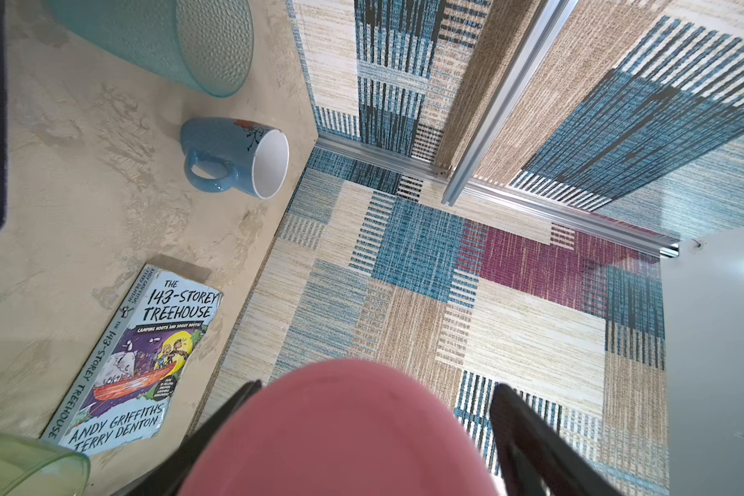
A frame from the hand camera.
Forward gap along the approach axis between gripper tips and the book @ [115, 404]?
14.0 cm.
Please report the up or down distance, in the wrist camera image, between the gripper's pointing line and the book.
Down 21.0 cm.
Is the separation between the teal cup @ [151, 32] and the tool tip below 40 cm?
Yes.
Tell me the sideways offset of the book relative to the end effector.
Left 29.9 cm.
